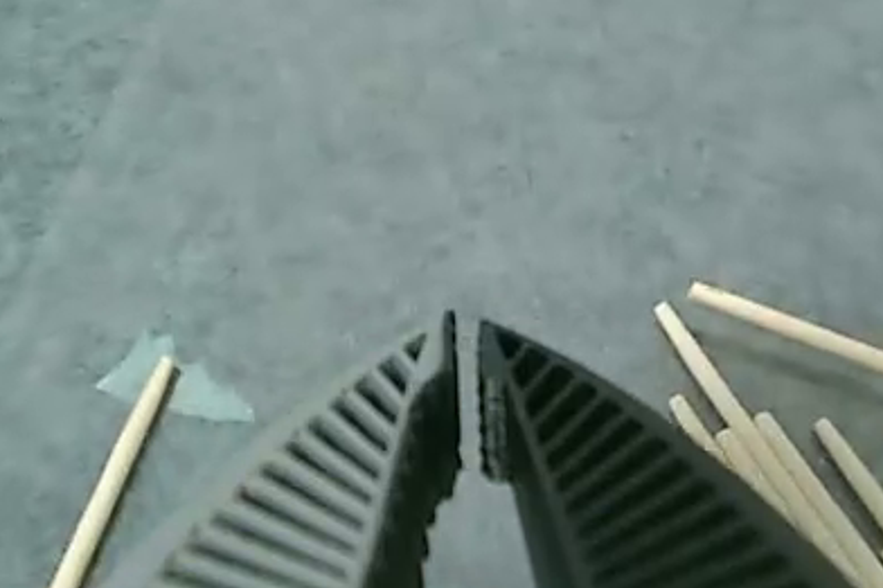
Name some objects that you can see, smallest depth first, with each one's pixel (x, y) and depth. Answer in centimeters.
1. thin wooden stick: [730, 444]; 25.7 cm
2. thin wooden stick: [685, 417]; 26.2 cm
3. light green tape piece: [194, 393]; 27.0 cm

